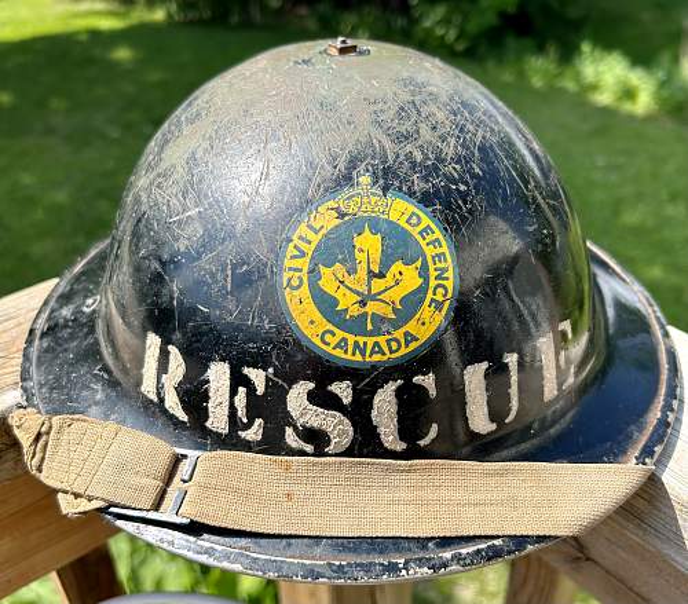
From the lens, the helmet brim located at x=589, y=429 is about 21.6in away.
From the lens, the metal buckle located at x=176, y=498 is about 20.0in away.
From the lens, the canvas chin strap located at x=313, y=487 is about 19.9in away.
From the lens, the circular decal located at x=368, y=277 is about 19.5in away.
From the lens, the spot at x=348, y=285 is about 19.5in away.
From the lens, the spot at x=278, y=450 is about 20.3in away.
